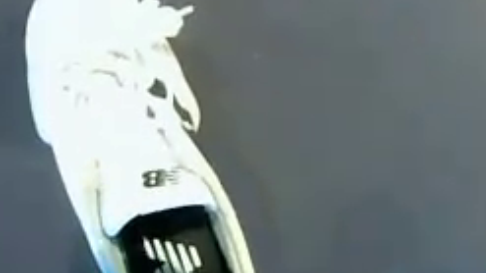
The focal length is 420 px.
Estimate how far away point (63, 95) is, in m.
0.21
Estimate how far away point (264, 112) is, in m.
0.33
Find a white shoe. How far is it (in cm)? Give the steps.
Pixel: (115, 109)
Edge pixels: (72, 199), (210, 166)
Apparent span = sqrt((210 - 72)**2 + (199 - 166)**2) = 142 px
Real span ~ 7.1 cm
Distance = focal length * real span / apparent span = 420 * 7.1 / 142 = 21.0 cm
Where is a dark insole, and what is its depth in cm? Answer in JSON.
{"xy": [176, 264], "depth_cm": 24.5}
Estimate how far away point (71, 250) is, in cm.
26.7
